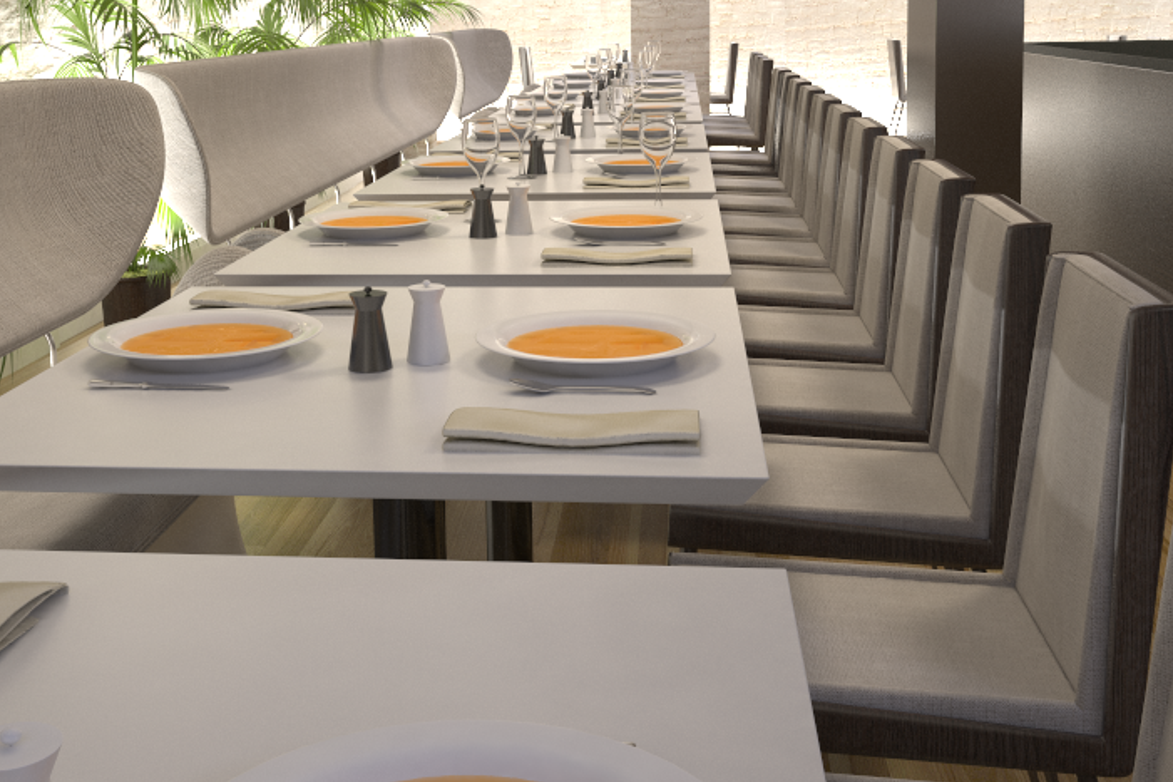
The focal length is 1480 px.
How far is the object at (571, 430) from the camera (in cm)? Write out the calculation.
Edges: (443, 426), (699, 430)
Real span ≈ 28.3 cm
Span in the image = sqrt((699 - 443)^2 + (430 - 426)^2) = 256 px
Depth = focal length * real span / span in the image = 1480 * 28.3 / 256 = 163.6 cm
